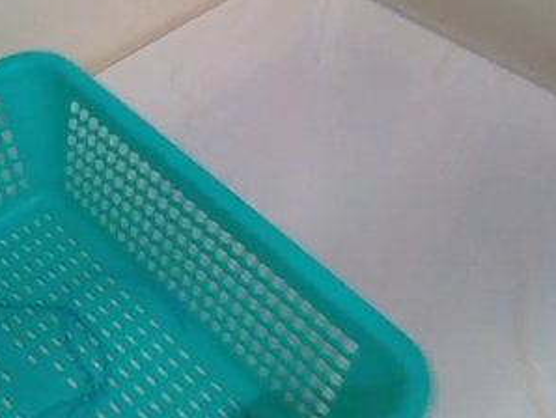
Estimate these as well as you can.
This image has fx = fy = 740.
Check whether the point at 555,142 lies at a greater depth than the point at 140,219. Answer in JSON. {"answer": true}
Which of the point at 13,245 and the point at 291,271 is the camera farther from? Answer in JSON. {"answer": "point at 13,245"}
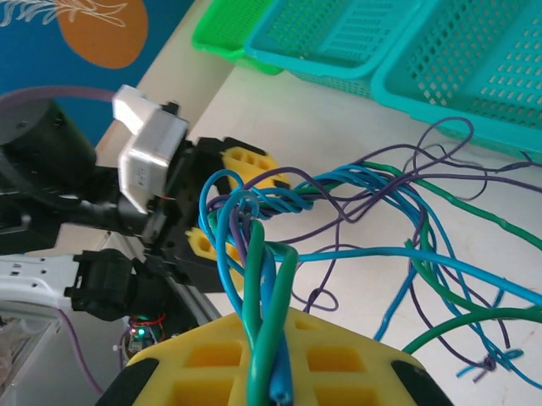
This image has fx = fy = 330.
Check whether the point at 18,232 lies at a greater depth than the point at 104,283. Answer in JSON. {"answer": false}
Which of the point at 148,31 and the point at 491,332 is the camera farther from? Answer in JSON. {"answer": "point at 148,31"}
